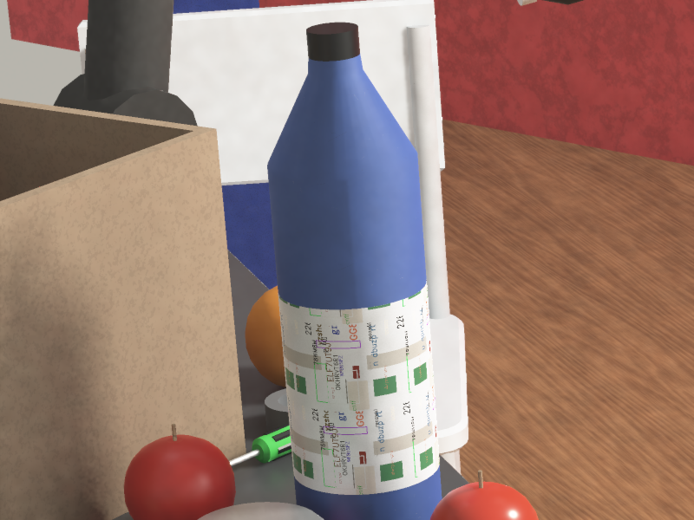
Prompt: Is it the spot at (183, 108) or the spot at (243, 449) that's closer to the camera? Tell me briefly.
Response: Looks like the spot at (243, 449).

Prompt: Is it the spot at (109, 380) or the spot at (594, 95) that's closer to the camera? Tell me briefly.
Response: Looks like the spot at (109, 380).

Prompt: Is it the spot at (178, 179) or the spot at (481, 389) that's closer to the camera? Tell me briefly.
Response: Looks like the spot at (178, 179).

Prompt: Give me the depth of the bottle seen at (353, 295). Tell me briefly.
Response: Approximately 1.67 m.

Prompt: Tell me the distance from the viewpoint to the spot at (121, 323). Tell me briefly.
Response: I'd say 1.79 m.

